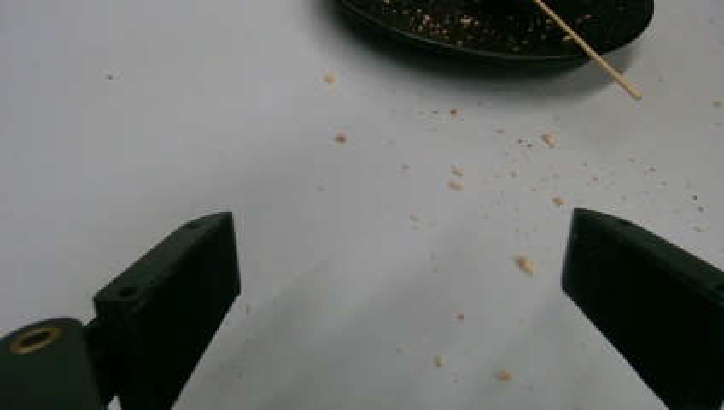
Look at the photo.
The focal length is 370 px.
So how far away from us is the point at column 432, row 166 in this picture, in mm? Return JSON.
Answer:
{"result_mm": 160}
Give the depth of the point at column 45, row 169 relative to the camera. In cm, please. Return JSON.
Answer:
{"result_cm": 14.6}
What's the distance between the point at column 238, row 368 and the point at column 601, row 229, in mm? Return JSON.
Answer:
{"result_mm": 104}
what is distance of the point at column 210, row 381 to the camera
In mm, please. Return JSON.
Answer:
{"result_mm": 107}
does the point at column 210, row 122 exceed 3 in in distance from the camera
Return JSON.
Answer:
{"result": true}
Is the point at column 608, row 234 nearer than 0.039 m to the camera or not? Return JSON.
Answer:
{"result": false}
